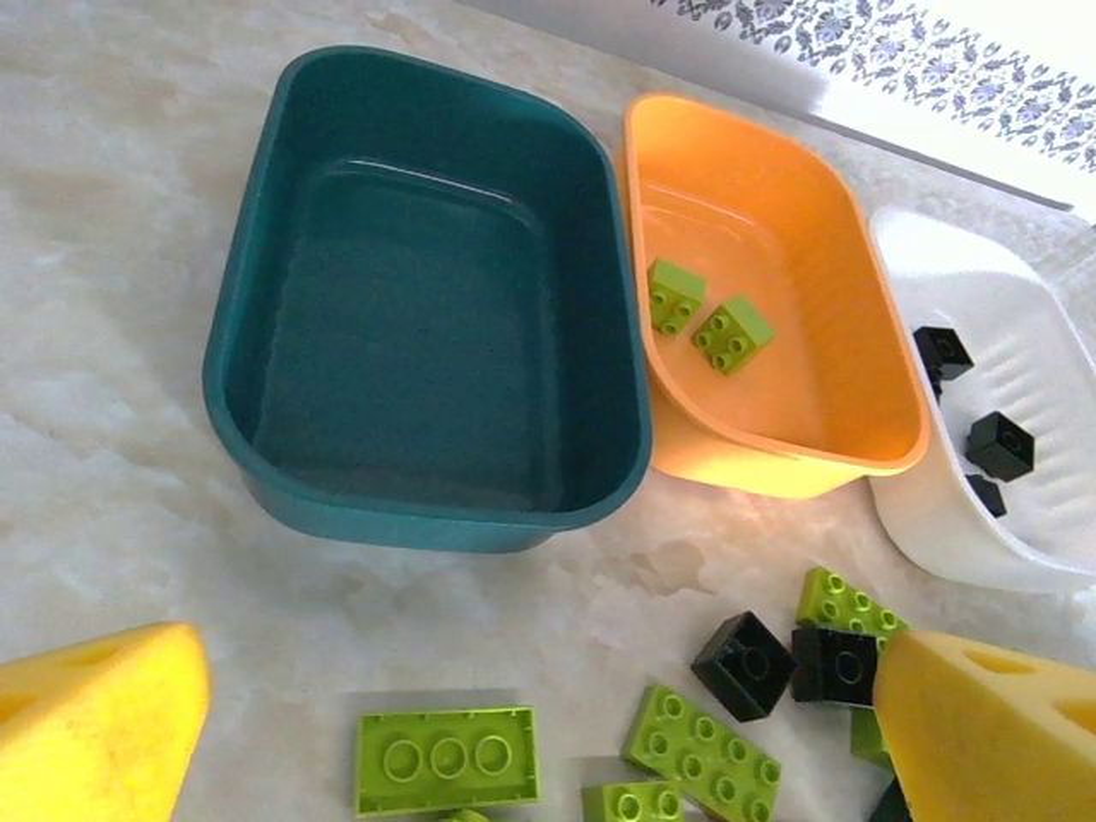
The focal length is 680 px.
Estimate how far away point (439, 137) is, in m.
0.36
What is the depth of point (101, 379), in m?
0.27
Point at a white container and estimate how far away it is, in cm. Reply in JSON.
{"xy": [956, 281], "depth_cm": 48.2}
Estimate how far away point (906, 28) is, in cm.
55.8
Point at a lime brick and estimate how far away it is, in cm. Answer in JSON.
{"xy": [442, 761], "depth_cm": 23.4}
